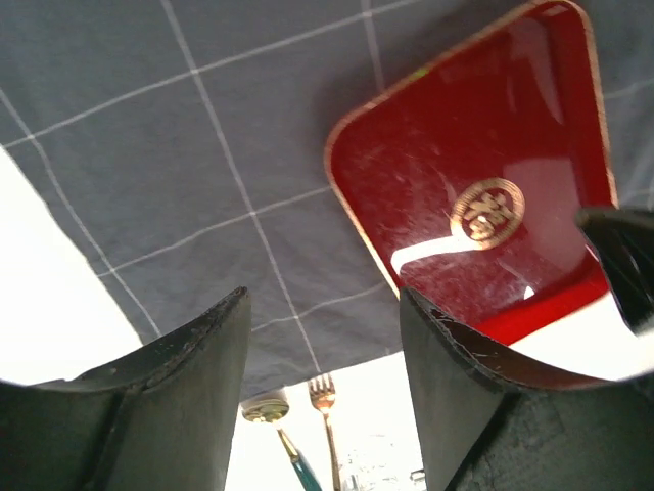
- What's the along-axis gap between the gripper tips and the rose-gold fork in mm?
- 46 millimetres
- How far is the rose-gold fork displaced sideways from the gripper fingers in mm?
- 5 millimetres left
